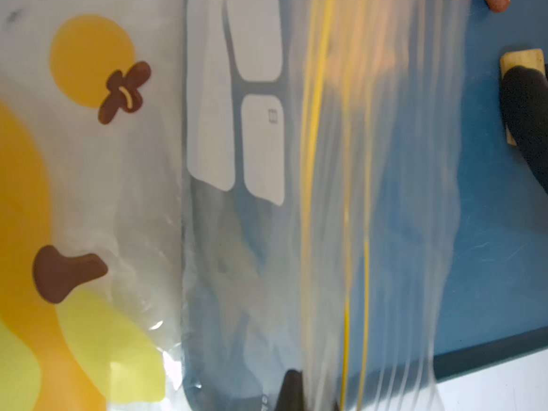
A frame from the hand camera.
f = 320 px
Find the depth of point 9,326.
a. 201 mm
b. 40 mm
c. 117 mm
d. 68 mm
c
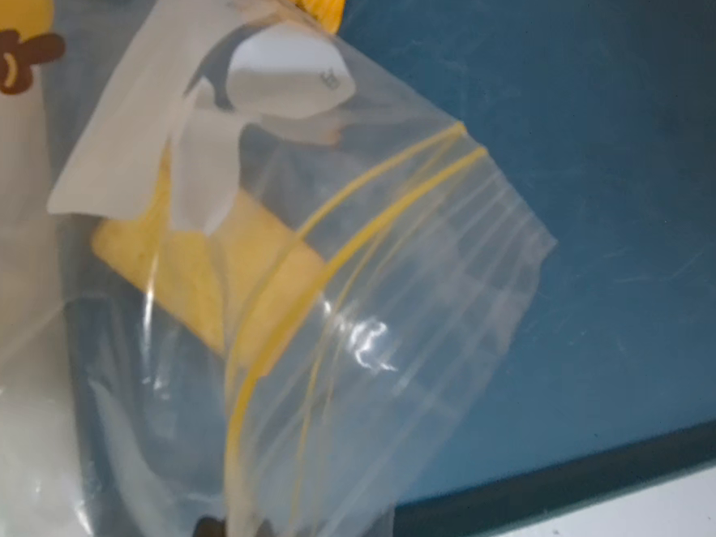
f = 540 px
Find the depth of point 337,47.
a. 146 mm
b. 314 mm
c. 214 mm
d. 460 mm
a
